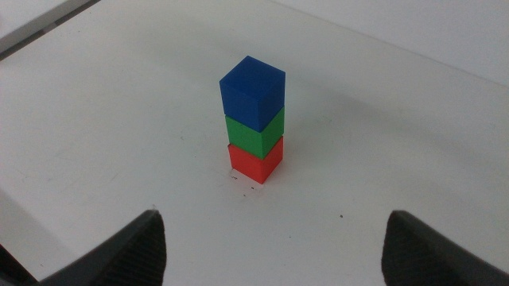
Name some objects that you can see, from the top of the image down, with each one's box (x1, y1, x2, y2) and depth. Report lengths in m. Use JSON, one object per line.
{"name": "blue cube", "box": [220, 56, 286, 132], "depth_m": 0.357}
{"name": "green cube", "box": [226, 107, 285, 159], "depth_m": 0.408}
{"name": "red cube", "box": [227, 136, 283, 184], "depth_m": 0.454}

